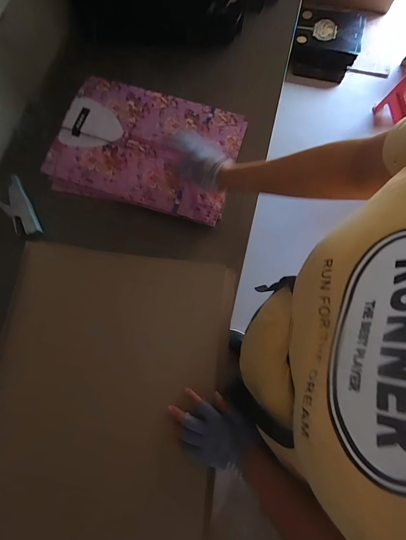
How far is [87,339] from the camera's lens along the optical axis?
0.640m

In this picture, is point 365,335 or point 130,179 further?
point 130,179

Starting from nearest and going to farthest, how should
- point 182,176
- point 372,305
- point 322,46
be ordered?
point 372,305
point 182,176
point 322,46

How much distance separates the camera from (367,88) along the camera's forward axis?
61.54 inches

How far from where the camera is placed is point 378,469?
0.146 meters

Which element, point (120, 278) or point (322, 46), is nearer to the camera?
point (120, 278)

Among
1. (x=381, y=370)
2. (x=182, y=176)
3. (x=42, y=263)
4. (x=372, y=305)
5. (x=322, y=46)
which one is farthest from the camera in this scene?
(x=322, y=46)

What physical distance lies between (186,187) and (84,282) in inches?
13.32

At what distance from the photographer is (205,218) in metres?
0.593

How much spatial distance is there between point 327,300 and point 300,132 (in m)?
1.719

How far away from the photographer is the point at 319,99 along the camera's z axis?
1.585 metres

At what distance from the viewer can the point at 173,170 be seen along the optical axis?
605 millimetres

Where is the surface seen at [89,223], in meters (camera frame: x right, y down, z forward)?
(-0.277, -0.113, 0.677)

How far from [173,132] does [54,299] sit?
0.471 meters

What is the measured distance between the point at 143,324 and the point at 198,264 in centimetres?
19.9

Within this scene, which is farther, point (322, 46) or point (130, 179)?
point (322, 46)

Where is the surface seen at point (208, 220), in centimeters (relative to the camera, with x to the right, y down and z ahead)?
(1.2, -10.6, 59.4)

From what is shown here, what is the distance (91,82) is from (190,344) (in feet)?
2.225

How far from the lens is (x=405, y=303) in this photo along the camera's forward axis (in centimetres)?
16.4

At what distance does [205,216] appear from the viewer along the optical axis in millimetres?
592

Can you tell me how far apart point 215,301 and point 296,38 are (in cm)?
162.4

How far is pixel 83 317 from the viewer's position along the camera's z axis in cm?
65.7

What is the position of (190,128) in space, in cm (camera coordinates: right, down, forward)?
(-2.9, -31.9, 62.5)
